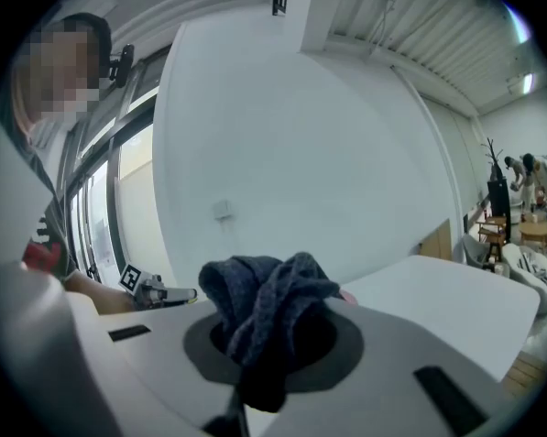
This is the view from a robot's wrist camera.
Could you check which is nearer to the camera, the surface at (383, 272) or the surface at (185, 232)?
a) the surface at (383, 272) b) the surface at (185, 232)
a
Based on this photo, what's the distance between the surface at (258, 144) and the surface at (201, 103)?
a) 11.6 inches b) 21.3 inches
b
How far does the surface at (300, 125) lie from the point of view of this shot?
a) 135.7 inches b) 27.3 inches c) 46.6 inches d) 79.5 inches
b
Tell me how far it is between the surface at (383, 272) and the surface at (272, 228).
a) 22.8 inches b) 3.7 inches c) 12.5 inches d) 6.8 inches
a
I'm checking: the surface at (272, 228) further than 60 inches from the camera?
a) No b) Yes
a
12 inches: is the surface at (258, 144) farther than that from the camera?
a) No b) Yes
b
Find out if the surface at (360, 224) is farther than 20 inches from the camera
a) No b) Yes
b
